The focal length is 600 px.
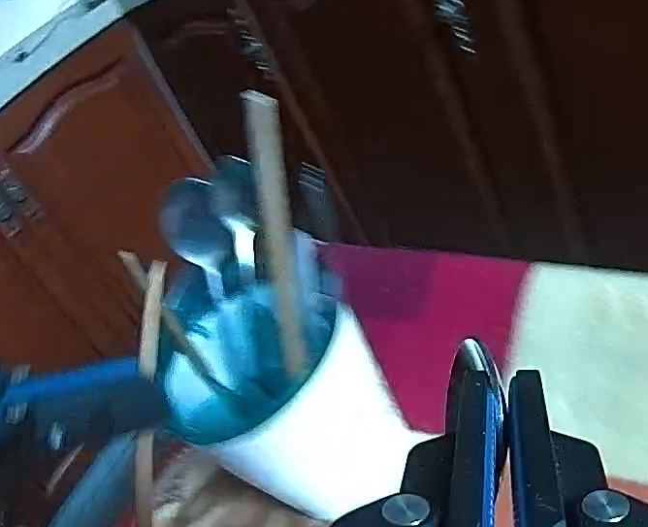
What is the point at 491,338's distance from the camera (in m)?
0.340

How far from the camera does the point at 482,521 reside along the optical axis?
76 millimetres

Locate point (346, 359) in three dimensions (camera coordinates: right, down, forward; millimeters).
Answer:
(10, 47, 293)

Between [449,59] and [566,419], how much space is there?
57.1cm

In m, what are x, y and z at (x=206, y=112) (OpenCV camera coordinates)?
(-0.257, -0.308, 1.217)

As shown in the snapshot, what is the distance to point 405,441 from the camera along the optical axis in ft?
1.162

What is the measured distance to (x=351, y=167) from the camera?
1050 mm

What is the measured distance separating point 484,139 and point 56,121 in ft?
2.723

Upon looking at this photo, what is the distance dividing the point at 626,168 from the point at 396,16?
1.200 feet

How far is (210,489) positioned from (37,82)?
948mm

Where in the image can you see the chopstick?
[146, 480]

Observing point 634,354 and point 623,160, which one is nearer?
point 634,354

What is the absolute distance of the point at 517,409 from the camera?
0.101 meters

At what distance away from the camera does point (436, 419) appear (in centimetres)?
35.2

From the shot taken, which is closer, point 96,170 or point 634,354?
point 634,354

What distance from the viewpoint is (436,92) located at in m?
0.803

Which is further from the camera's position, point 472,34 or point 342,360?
point 472,34

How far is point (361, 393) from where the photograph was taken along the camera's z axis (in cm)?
30.4
